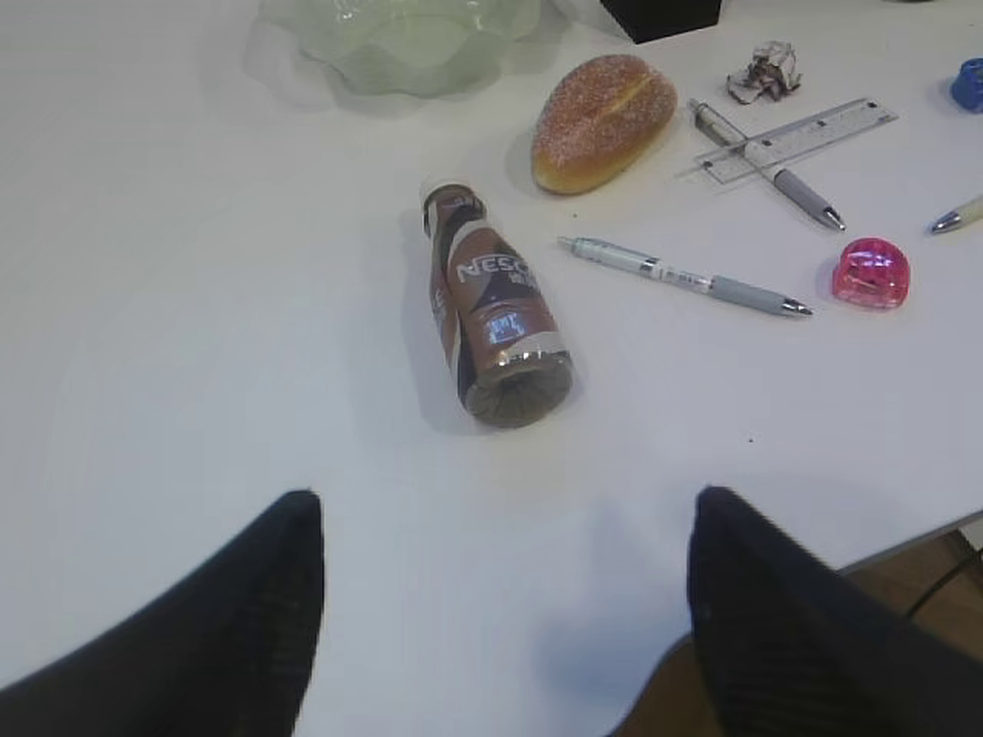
The bread's position minus the fingertip position, in camera axes x forward, y right, z up, units of cm: what is it? -> (33.9, 6.8, 17.4)
how far away is the bottle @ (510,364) from the gripper's fingertips in x, y and z? use cm and camera axes x forward, y right, z up, measuring from the fingertips. -> (22.6, 0.6, 2.2)
